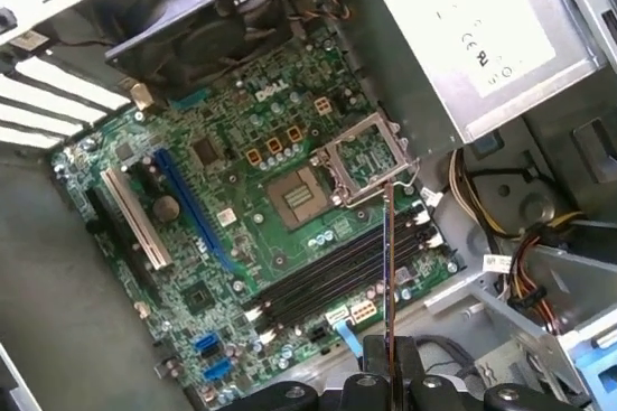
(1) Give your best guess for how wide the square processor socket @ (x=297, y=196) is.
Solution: About 3.9 cm
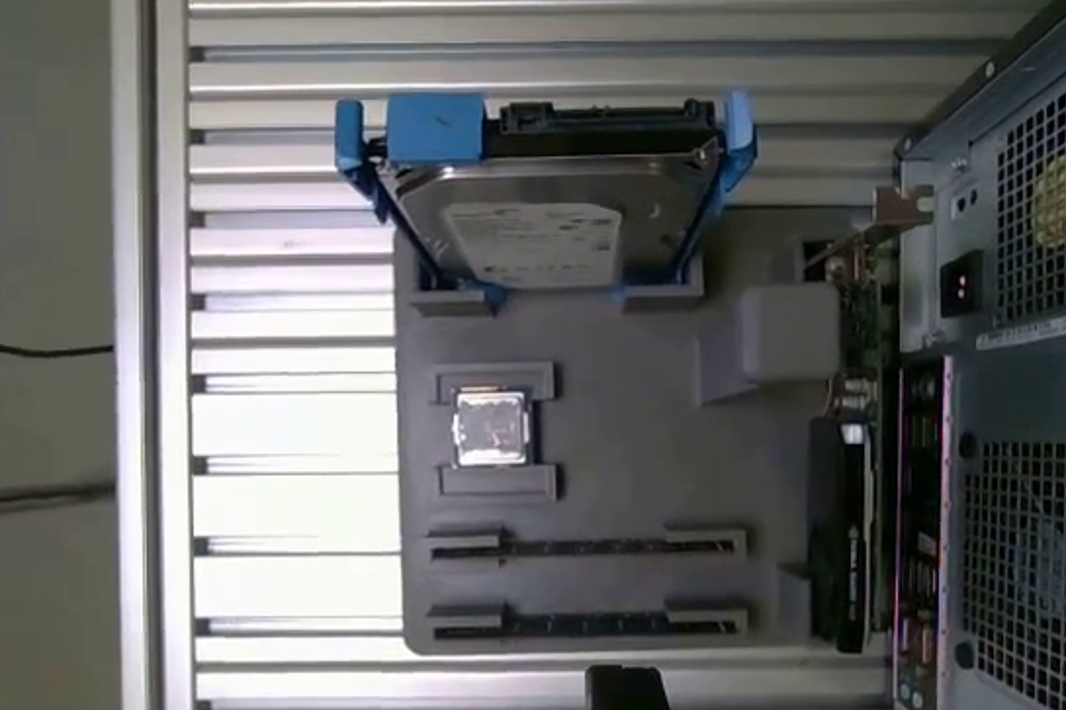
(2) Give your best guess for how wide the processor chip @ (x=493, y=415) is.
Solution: About 3.5 cm
